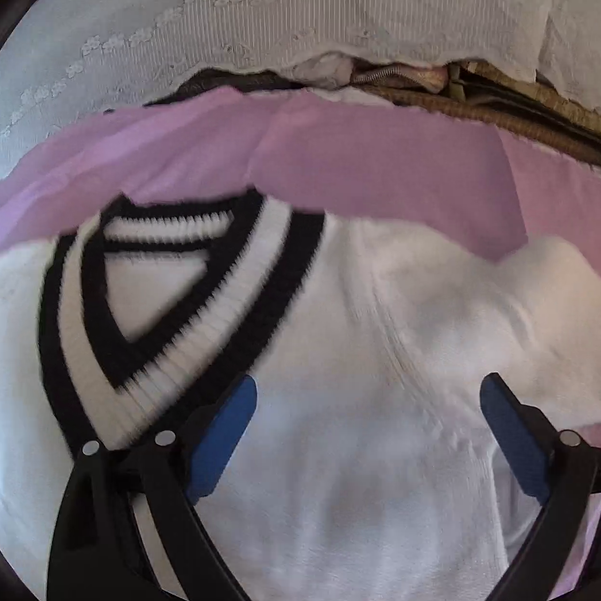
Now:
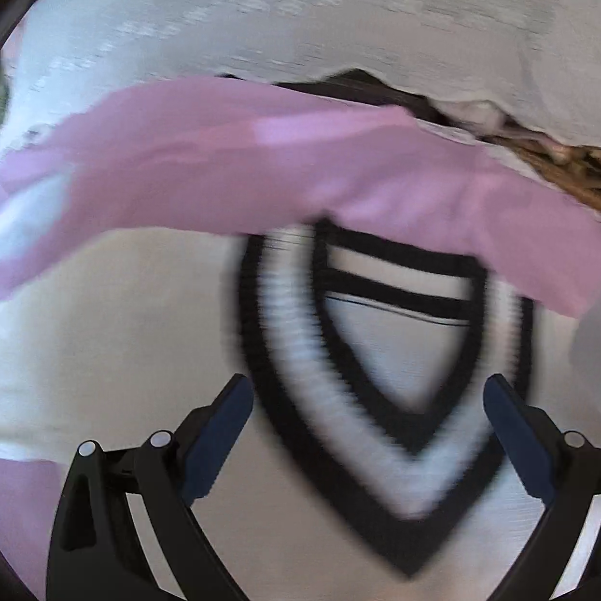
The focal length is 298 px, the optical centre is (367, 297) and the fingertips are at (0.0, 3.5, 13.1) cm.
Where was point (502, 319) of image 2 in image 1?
[271, 240]
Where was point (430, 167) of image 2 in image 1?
[231, 127]
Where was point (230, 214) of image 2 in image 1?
[63, 224]
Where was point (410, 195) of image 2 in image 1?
[206, 157]
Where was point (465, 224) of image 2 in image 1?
[254, 164]
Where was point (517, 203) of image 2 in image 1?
[331, 130]
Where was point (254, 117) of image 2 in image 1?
[99, 140]
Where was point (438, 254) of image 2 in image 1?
[216, 199]
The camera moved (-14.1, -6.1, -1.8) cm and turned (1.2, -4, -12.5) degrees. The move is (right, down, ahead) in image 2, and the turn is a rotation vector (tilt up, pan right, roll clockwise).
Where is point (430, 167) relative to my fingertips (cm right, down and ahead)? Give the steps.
Match in image 1: (231, 127)
Lens distortion: too large to triangulate
Depth ≈ 27.6 cm
Right of the camera ≈ 6.3 cm
Down from the camera ≈ -13.2 cm
Offset = (right, down, depth) − fingertips = (6.3, -13.2, 27.6) − (0.0, 3.5, 13.1) = (6.3, -16.7, 14.5) cm
Is that point where the fingertips would close? no
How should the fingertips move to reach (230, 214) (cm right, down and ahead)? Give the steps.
Match in image 1: (63, 224)
Lens distortion: too large to triangulate
Depth ≈ 19.1 cm
Right of the camera ≈ -9.8 cm
Down from the camera ≈ -6.0 cm
Offset = (right, down, depth) − fingertips = (-9.8, -6.0, 19.1) − (0.0, 3.5, 13.1) = (-9.8, -9.5, 6.0) cm
Is that point where the fingertips would close? no
